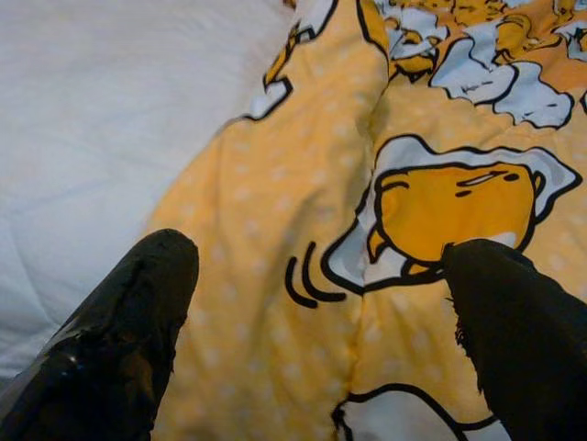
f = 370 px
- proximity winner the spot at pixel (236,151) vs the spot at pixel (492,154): the spot at pixel (236,151)
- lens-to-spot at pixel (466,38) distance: 46.8 cm
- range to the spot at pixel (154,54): 49.4 cm
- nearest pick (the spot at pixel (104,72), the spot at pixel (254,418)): the spot at pixel (254,418)
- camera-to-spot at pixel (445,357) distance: 23.4 cm
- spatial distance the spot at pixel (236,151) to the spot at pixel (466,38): 36.6 cm
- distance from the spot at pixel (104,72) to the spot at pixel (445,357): 47.4 cm
